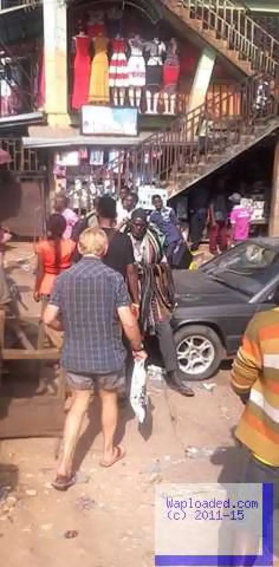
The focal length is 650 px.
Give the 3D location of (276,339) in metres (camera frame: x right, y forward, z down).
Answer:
(0.60, 2.85, 0.25)

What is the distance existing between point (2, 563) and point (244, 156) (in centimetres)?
1274

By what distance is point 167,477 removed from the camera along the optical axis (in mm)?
4629

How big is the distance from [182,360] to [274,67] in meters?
10.5

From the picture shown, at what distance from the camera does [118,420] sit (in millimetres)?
5484

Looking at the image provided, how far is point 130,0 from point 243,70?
3080mm

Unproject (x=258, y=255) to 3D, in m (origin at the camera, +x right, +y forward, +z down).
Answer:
(1.34, 7.28, -0.32)

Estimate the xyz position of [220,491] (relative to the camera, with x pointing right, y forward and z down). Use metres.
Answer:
(0.55, 4.42, 1.42)

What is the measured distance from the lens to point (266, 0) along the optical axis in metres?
16.0

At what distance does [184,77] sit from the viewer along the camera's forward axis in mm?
16141

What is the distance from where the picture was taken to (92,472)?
183 inches

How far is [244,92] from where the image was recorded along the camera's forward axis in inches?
545

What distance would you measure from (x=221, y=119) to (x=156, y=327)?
8.94 m

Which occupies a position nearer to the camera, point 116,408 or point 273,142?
point 116,408

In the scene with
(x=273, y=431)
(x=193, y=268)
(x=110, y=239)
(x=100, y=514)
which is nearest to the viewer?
(x=273, y=431)

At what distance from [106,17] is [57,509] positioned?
13574 mm

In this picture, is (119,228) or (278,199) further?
(278,199)

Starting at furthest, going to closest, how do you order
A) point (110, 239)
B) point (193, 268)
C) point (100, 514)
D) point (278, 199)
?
point (278, 199) > point (193, 268) > point (110, 239) > point (100, 514)

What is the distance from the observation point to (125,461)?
15.8 ft

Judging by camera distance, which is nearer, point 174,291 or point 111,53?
point 174,291

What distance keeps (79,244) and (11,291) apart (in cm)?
179

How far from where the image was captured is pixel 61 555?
145 inches

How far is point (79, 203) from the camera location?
1320 cm
